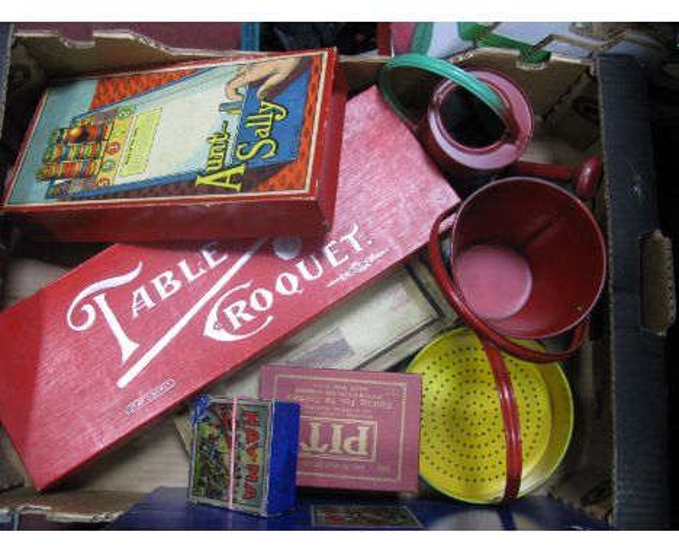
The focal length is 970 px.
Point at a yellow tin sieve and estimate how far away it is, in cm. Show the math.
Pixel: (480, 419)
Endpoints: (420, 353), (547, 477)
Size in the image = √((547 − 420)² + (477 − 353)²) = 177 px
Real size ≈ 15.1 cm
Depth = focal length × real size ÷ size in the image = 970 × 15.1 ÷ 177 = 82.8 cm
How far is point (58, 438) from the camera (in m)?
0.75
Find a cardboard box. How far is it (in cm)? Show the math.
Pixel: (353, 425)
Endpoints: (260, 371), (417, 464)
Size in the image = √((417 − 260)² + (464 − 371)²) = 182 px
Real size ≈ 14.4 cm
Depth = focal length × real size ÷ size in the image = 970 × 14.4 ÷ 182 = 76.7 cm
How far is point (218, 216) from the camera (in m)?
0.73
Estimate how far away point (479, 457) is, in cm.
81.8
